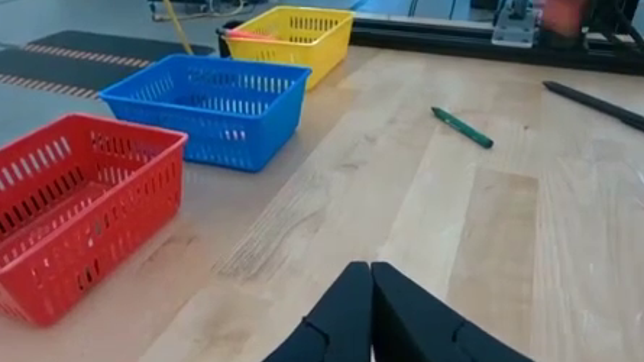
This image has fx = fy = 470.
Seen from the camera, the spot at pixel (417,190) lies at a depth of 37 centimetres.
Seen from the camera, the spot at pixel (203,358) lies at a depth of 24 centimetres.
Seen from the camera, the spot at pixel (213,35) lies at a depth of 360 centimetres.
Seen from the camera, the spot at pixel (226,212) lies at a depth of 35 centimetres.
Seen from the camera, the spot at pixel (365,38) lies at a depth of 67 centimetres.
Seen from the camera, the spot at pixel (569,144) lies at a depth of 42 centimetres.
